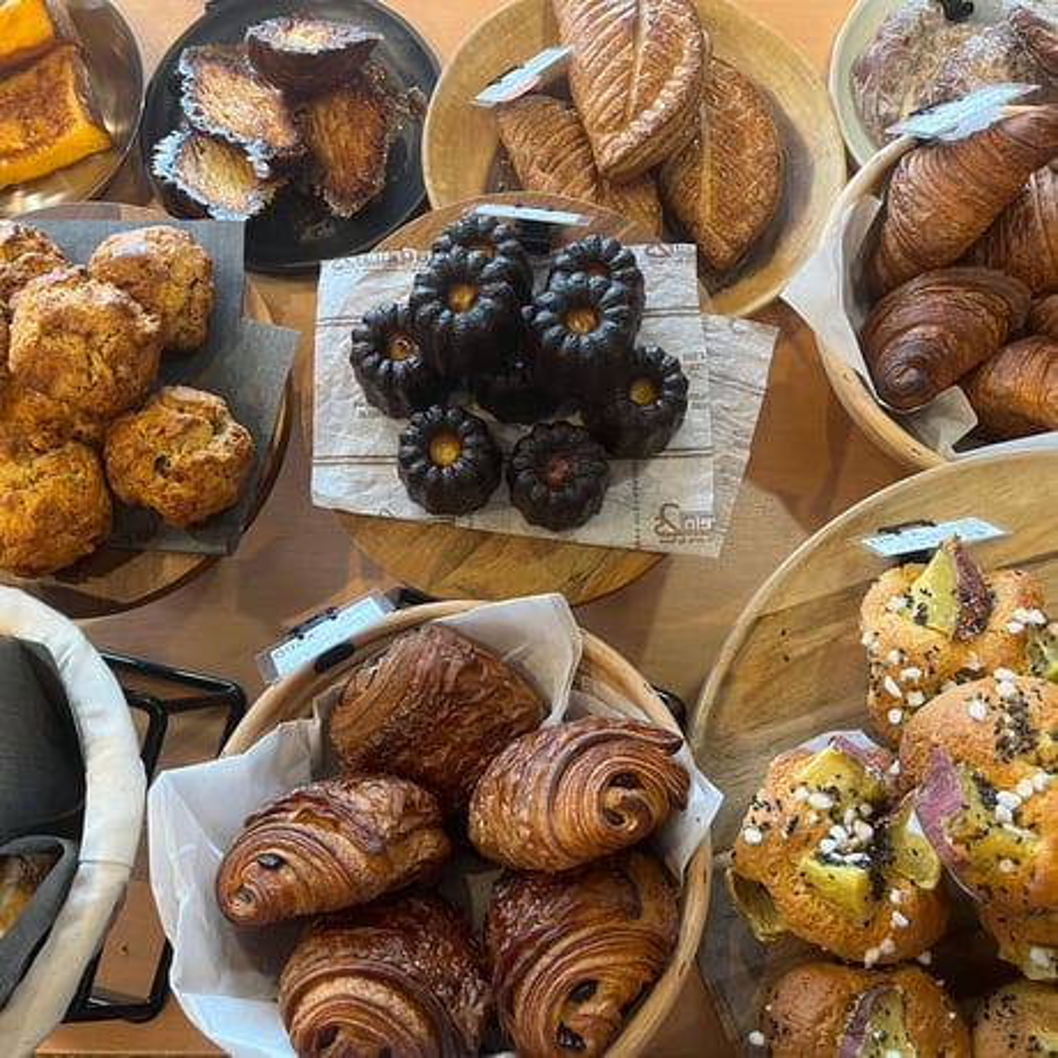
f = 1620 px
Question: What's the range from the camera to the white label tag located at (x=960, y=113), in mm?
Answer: 971 mm

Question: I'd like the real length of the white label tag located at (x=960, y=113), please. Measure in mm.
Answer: 94 mm

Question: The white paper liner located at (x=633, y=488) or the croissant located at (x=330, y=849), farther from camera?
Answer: the white paper liner

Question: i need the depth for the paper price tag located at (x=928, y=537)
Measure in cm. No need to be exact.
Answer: 89 cm

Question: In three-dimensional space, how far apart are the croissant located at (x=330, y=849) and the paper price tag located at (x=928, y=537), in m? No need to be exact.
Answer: 0.37 m

